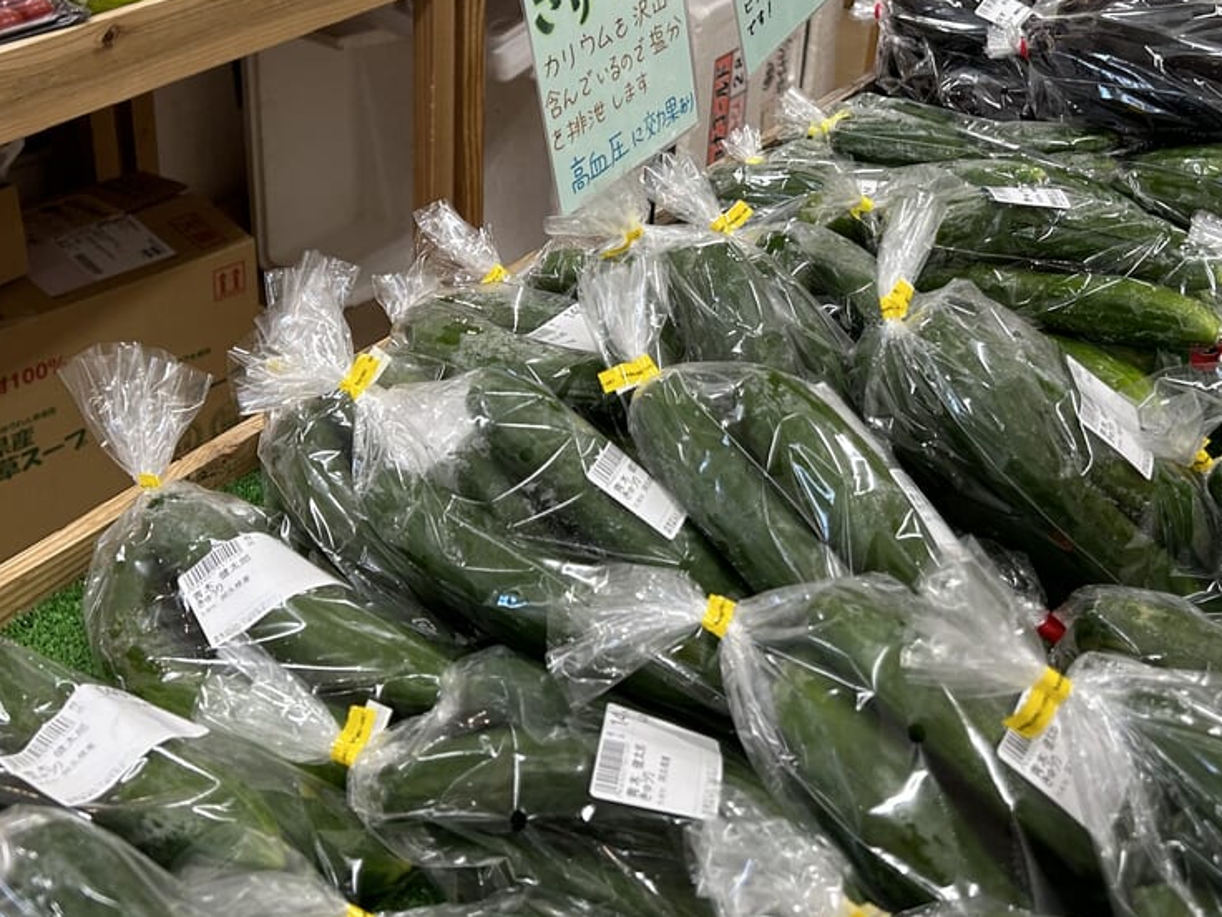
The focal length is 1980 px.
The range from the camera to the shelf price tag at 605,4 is one hundred nineteen centimetres.
